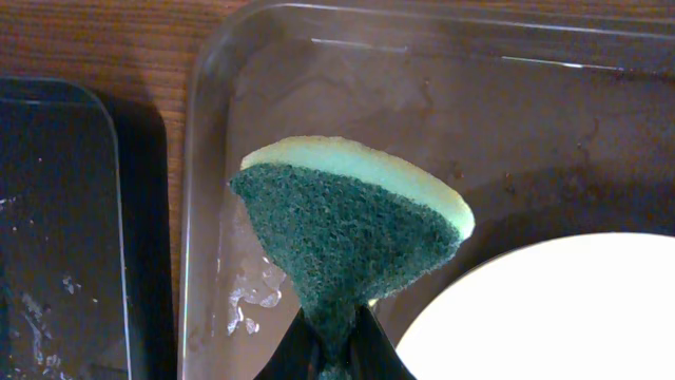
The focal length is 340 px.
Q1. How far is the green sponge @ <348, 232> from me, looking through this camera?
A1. Roughly 7.3 centimetres

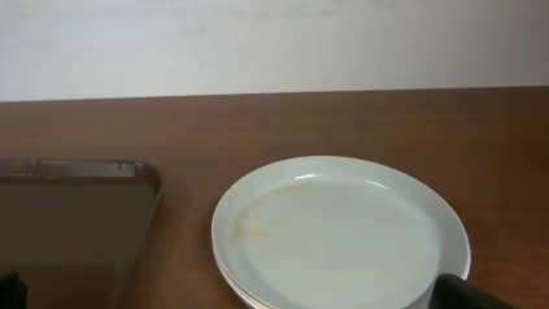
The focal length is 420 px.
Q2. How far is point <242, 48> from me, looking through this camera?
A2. Roughly 58.9 centimetres

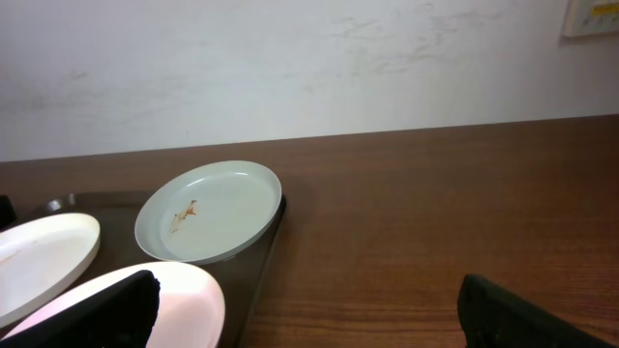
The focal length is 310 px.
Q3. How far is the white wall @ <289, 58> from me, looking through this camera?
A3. Roughly 56.2 centimetres

